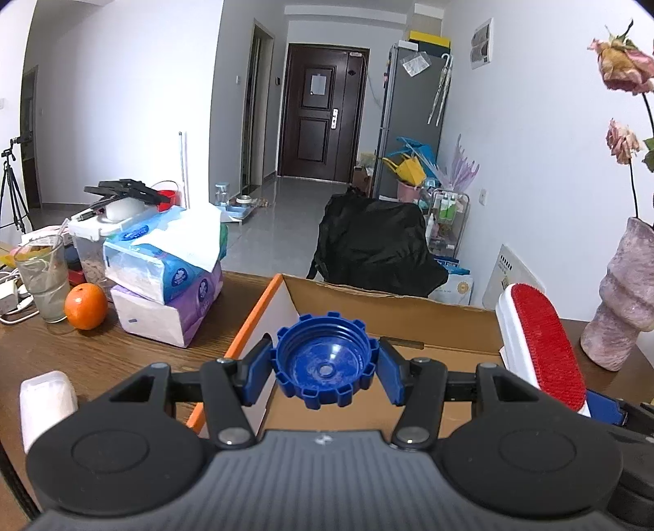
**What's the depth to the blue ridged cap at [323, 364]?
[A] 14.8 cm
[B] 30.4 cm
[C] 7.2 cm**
A

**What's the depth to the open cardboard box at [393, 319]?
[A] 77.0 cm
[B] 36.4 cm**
B

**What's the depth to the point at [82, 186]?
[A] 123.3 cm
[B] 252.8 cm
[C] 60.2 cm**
B

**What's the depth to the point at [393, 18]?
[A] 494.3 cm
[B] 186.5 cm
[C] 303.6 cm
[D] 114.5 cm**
C

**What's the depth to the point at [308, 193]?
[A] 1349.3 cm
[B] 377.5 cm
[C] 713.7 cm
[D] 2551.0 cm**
B

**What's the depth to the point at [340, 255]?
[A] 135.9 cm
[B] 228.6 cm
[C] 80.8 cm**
A

